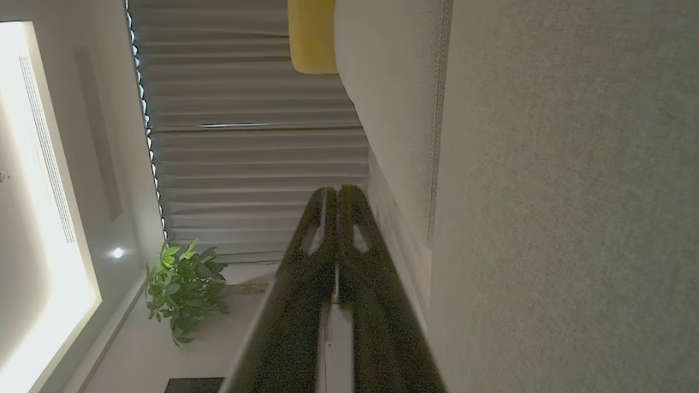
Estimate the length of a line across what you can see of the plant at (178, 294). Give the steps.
Physical span ≈ 60.2 cm
Opposite edges: (146, 297), (220, 291)
Span in the image = √((220 − 146)² + (297 − 291)²) = 74 px
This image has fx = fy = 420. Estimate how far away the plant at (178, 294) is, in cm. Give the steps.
Distance from the camera = focal length × physical span / span in the image = 420 × 60.2 / 74 = 341.7 cm
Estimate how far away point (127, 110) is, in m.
3.800
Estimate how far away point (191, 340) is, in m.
3.360
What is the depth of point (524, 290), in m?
0.235
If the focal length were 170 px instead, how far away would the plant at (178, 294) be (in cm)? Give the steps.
Distance from the camera = focal length × physical span / span in the image = 170 × 60.2 / 74 = 138.3 cm
